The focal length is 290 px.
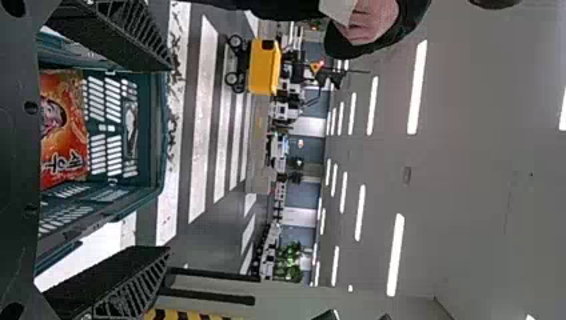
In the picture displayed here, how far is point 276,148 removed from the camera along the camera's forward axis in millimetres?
9308

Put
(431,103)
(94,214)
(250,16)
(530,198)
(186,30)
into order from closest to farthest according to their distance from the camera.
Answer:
(94,214), (530,198), (186,30), (431,103), (250,16)

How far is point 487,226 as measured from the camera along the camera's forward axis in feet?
7.555

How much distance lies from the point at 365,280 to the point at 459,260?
326.2 centimetres

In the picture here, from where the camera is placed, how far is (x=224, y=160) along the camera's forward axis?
4.492 meters

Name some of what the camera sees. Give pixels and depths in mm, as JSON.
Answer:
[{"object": "yellow wheeled box", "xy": [262, 76], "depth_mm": 4123}, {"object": "grey ceiling", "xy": [479, 167], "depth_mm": 2478}, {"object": "green plant", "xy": [290, 262], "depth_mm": 10484}]

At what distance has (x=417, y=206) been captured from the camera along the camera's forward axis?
3.636 m

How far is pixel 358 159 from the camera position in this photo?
7.301 m

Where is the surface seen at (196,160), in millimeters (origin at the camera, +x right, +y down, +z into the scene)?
(-974, 22, 3271)

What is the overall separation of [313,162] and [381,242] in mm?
9357

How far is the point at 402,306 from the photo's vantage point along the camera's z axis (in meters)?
2.809

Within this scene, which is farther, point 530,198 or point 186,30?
point 186,30

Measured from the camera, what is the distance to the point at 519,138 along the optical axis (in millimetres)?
2065

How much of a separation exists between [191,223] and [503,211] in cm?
294.1

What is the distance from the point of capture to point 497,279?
2.146m

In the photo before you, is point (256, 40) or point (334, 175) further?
point (334, 175)

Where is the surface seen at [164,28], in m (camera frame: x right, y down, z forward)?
(-0.918, -1.013, 2.234)

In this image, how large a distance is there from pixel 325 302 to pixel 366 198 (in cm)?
369.3
